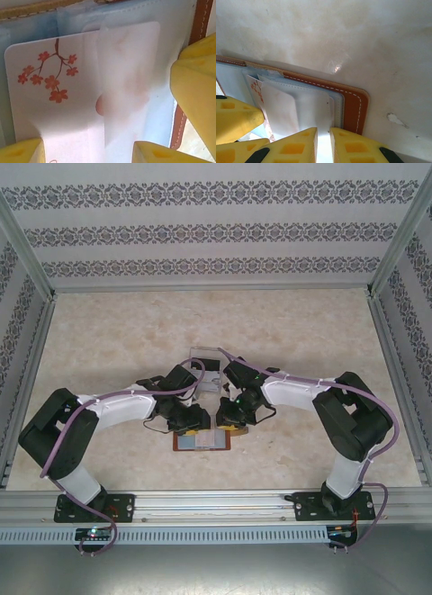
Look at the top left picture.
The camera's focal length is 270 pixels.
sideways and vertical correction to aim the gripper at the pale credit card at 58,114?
0.4 inches left, 0.4 inches up.

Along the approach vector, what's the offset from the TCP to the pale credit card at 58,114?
Approximately 0.3 inches.

